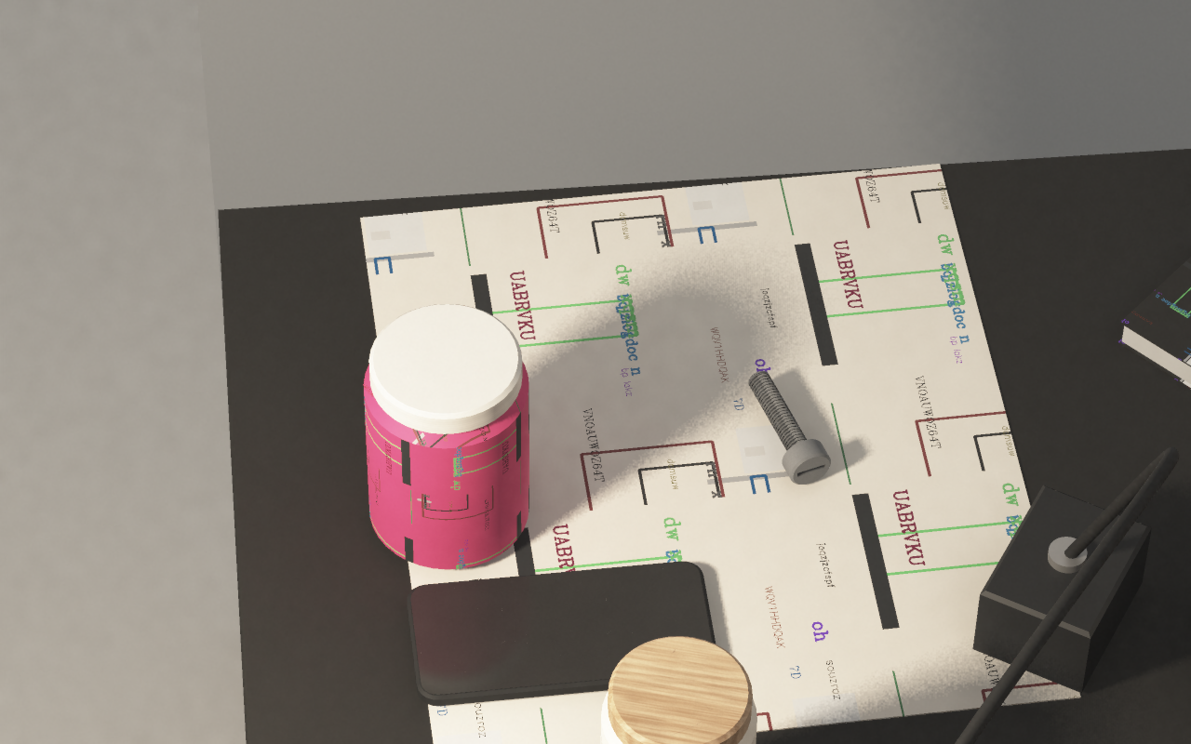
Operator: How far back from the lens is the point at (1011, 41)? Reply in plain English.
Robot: Depth: 2.76 m.
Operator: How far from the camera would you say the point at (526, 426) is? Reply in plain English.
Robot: About 2.07 m.
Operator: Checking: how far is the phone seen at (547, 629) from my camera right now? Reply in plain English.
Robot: Somewhere near 2.08 m.
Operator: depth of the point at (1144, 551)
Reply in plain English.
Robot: Depth: 2.09 m.
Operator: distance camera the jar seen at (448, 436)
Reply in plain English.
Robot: Estimated at 2.04 m.
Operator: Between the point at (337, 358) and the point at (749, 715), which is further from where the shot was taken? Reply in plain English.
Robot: Looks like the point at (337, 358).
